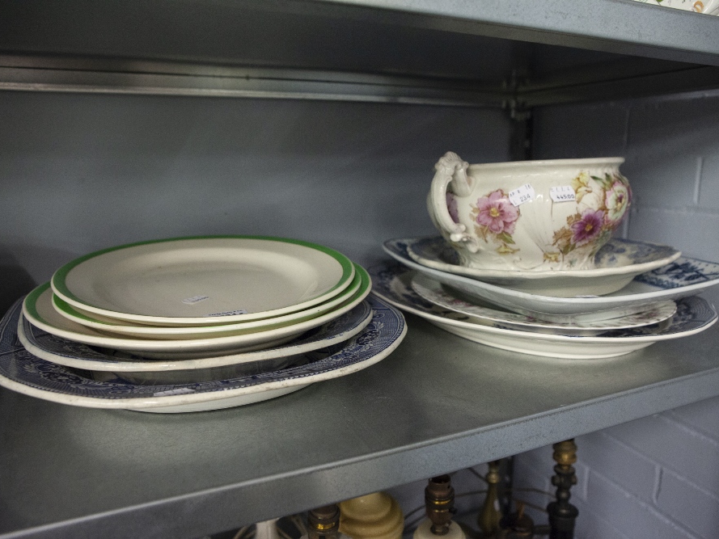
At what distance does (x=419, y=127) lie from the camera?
0.81 metres

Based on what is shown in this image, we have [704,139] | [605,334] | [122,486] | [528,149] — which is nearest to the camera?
[122,486]

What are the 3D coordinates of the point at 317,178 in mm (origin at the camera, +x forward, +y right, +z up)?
(759, -60, 131)

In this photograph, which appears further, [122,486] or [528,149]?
[528,149]

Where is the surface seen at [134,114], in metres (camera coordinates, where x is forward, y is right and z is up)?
(0.65, -0.27, 0.19)

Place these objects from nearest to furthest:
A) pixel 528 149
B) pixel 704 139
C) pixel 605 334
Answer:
pixel 605 334 < pixel 704 139 < pixel 528 149

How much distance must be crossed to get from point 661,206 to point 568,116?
22cm

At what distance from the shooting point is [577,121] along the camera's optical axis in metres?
0.82

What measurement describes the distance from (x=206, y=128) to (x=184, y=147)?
4 cm

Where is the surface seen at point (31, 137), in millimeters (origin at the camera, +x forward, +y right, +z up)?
(612, -376, 151)

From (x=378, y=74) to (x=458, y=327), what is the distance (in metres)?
0.41

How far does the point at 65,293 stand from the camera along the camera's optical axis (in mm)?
394

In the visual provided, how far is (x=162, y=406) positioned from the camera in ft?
1.12

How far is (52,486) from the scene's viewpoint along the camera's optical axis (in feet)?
1.04

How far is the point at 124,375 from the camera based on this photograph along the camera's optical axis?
15.8 inches

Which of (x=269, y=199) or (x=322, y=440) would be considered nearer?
(x=322, y=440)

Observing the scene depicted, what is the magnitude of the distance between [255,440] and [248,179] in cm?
44

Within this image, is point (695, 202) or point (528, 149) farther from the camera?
point (528, 149)

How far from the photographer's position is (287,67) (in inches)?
27.7

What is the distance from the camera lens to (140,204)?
67 cm

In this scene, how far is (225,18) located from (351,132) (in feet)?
0.74

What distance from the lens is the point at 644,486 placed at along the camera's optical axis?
0.77 m

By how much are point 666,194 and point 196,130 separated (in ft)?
2.05
